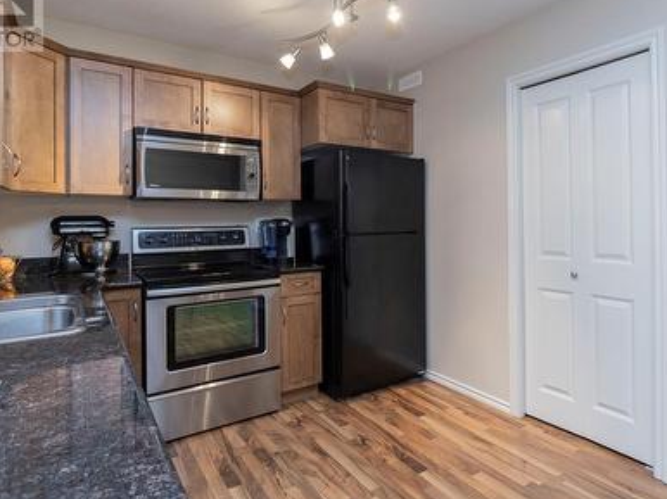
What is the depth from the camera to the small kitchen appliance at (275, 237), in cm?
327.0
